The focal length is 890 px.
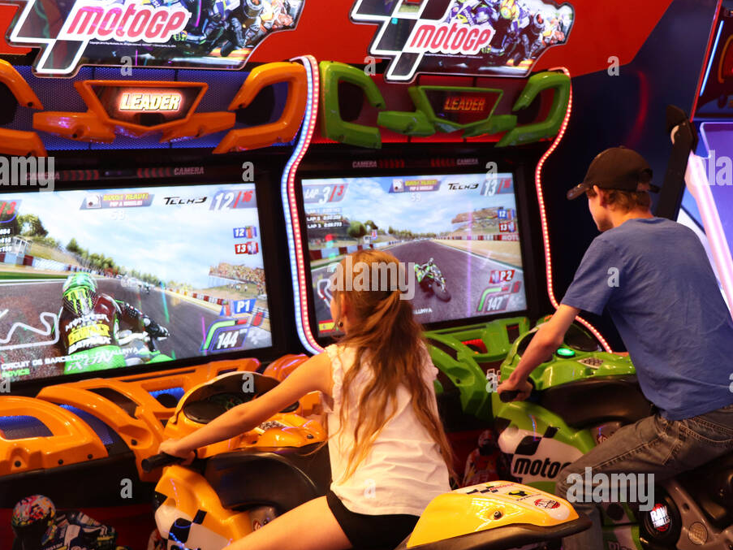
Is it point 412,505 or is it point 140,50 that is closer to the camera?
point 412,505

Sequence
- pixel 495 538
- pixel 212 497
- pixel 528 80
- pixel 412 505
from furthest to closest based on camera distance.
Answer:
1. pixel 528 80
2. pixel 212 497
3. pixel 412 505
4. pixel 495 538

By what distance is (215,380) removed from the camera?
2660 mm

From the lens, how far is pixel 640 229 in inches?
99.2

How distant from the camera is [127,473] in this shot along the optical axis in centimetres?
267

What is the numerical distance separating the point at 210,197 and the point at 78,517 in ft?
4.07

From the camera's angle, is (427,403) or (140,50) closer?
(427,403)

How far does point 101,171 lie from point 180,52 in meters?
0.51

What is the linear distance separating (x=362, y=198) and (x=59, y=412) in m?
1.48

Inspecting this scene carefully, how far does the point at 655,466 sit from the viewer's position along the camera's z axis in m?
2.48

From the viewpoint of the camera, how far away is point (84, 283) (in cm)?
298

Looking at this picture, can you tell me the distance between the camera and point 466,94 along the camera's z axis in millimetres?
3566

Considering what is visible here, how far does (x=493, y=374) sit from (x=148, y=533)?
1407mm

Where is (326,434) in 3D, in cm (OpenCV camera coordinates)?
(-11, 46, 253)

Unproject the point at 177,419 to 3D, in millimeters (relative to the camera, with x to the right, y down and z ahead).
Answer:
(-566, 433, 2636)

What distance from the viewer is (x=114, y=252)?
3046 millimetres

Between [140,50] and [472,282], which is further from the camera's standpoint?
[472,282]

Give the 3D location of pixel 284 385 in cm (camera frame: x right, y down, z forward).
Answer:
(-20, 27, 212)

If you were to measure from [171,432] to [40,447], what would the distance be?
14.6 inches

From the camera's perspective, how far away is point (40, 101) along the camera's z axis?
2761 mm

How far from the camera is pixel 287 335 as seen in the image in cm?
338

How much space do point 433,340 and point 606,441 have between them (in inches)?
41.4

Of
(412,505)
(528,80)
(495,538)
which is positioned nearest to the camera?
(495,538)
